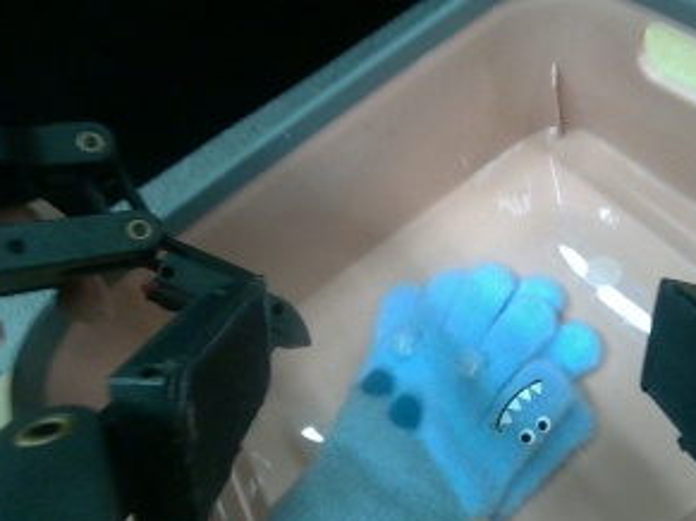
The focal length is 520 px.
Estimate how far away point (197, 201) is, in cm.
20.2
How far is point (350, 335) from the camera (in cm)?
24.7
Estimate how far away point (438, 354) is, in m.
0.20
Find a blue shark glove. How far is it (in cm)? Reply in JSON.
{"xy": [465, 419], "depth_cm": 18.8}
